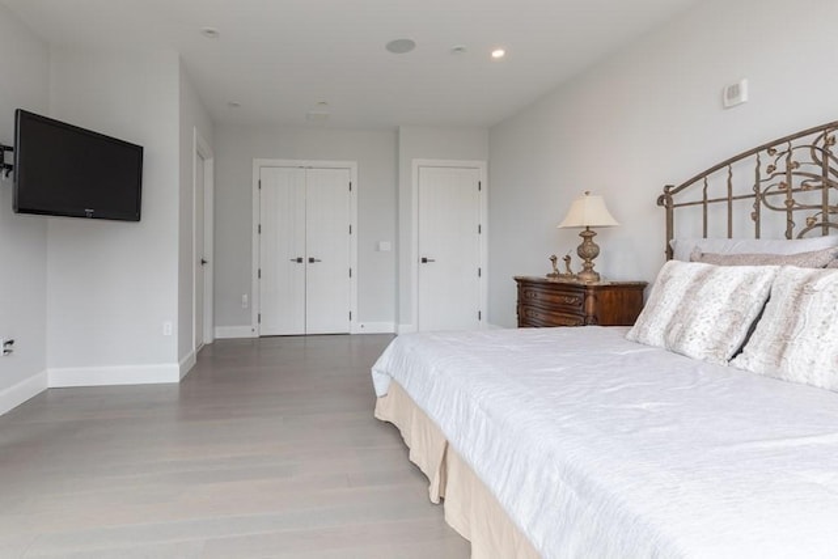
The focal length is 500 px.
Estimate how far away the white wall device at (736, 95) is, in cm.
267.8
